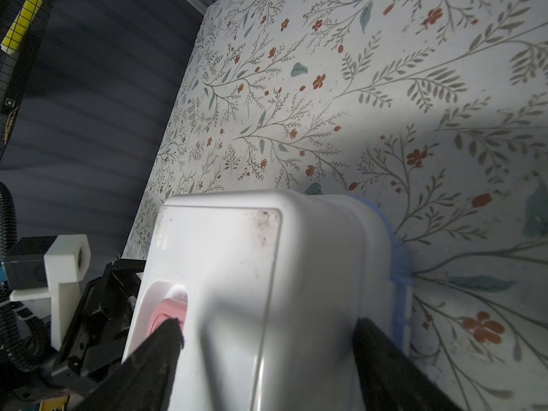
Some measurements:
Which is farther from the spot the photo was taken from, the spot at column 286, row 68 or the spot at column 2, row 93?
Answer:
the spot at column 2, row 93
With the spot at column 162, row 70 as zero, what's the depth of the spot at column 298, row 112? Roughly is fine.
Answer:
about -352 mm
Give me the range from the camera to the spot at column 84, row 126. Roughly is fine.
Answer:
about 553 mm
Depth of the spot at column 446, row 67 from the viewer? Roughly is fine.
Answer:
about 174 mm
